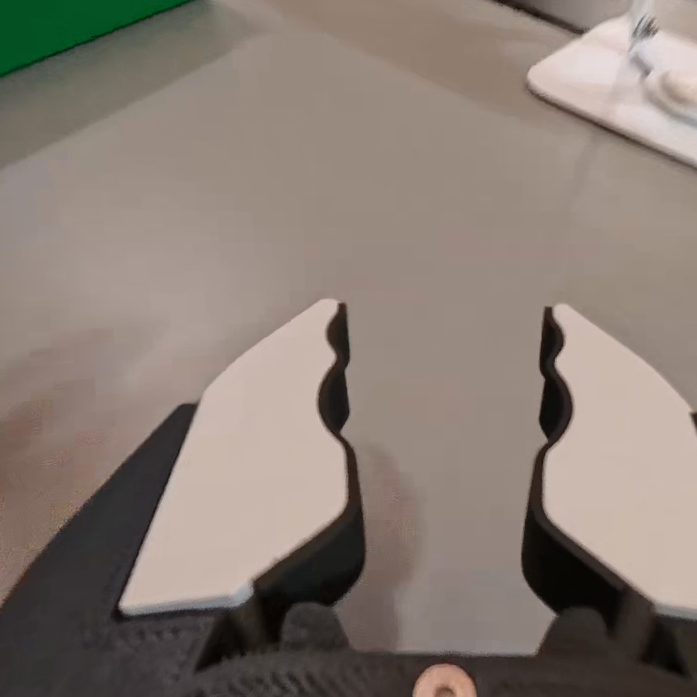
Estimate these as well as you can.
| viewer distance to the spot at [362, 525] | 7.8 centimeters |
| viewer distance to the spot at [311, 557] | 7.1 centimeters |
| camera depth of the spot at [9, 545] | 19.3 centimeters |
| spatial distance the spot at [9, 545] to the spot at [210, 507] | 14.8 centimeters |
| depth diff the spot at [83, 98] - the spot at [210, 507] | 27.5 centimeters |
| further back: the spot at [659, 563] or the spot at [316, 459] | the spot at [316, 459] |
